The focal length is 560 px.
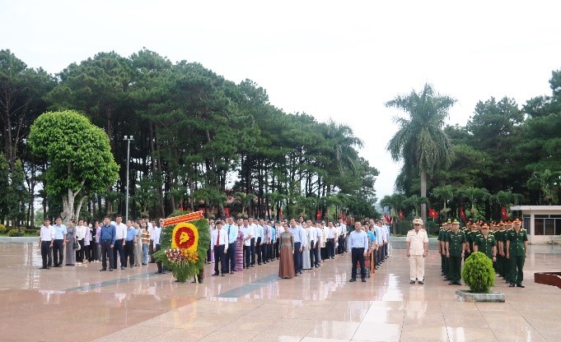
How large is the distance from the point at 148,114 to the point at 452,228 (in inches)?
1193

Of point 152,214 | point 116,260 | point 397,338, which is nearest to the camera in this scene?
point 397,338

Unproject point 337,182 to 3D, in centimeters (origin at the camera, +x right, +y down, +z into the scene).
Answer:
(504, 99, 4947)

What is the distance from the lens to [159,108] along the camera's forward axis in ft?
132

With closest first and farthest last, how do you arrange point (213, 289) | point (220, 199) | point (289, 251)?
point (213, 289)
point (289, 251)
point (220, 199)

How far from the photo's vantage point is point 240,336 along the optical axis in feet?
25.1

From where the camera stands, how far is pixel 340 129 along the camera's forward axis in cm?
5144

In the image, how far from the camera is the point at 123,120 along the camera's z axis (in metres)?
47.7

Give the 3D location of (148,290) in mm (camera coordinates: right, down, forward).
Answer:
(-2923, 2658, 12367)

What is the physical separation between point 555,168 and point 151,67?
35.2 m

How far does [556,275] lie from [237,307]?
30.2 feet

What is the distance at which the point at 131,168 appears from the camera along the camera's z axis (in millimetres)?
52719

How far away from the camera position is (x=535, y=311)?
9648 millimetres

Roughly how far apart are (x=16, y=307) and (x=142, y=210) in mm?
37868

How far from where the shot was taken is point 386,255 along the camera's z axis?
76.8 ft

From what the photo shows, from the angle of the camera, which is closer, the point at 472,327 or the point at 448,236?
the point at 472,327

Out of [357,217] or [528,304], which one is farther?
[357,217]

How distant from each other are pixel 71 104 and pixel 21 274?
1143 inches

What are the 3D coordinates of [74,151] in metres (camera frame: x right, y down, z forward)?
(-13.40, -1.26, 36.28)

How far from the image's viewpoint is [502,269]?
15234 mm

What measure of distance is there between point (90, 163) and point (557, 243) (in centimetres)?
3091

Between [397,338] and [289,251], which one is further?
[289,251]

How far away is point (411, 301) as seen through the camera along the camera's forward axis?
431 inches
